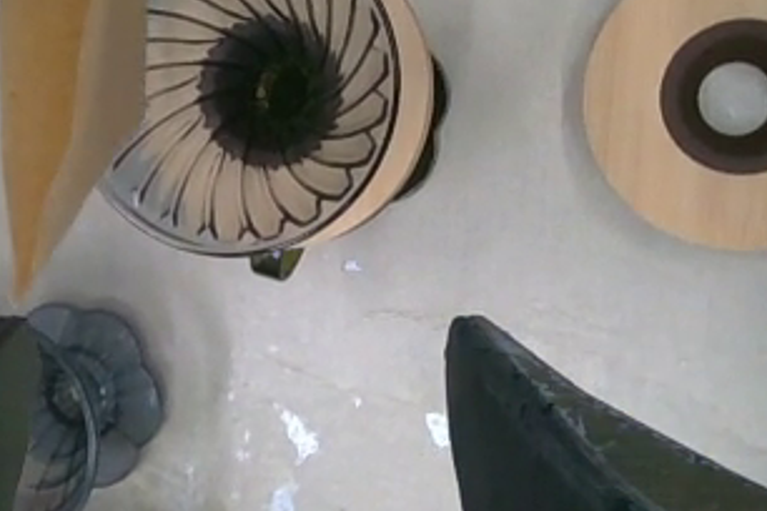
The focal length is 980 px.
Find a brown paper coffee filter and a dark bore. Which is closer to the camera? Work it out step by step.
Brown paper coffee filter: at (68, 31), depth ~ 21.6 cm
Dark bore: at (755, 43), depth ~ 38.1 cm
Comparison: 21.6 < 38.1
Answer: brown paper coffee filter
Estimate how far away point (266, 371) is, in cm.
47.8
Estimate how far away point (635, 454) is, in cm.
9.1
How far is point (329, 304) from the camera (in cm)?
46.6
